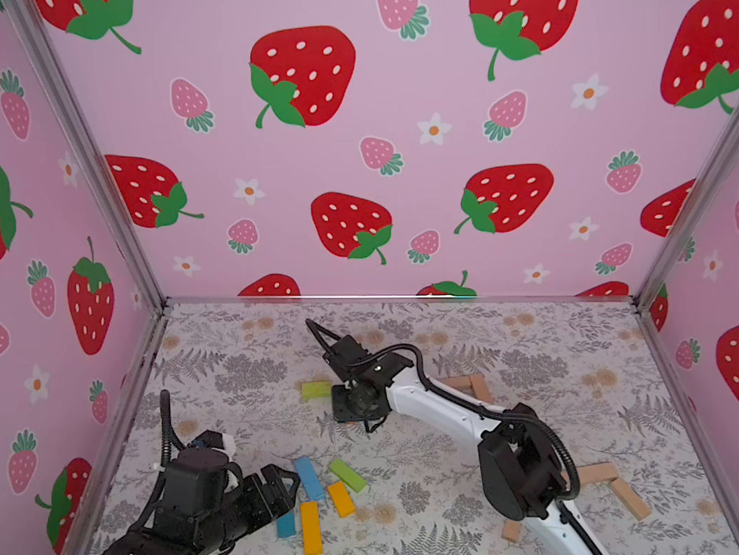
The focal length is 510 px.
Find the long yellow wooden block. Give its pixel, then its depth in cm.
(310, 512), 89.8 cm
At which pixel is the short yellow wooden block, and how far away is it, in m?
(346, 506), 0.904 m
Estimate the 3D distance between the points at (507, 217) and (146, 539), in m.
0.92
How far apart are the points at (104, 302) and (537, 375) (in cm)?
91.9
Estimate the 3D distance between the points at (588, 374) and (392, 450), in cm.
46.4
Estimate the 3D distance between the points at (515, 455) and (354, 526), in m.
0.35
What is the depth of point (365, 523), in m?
0.89
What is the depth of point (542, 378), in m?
1.09
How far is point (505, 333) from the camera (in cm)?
117.4
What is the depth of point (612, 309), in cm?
121.7
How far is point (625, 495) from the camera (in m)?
0.92
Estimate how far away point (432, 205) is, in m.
1.08
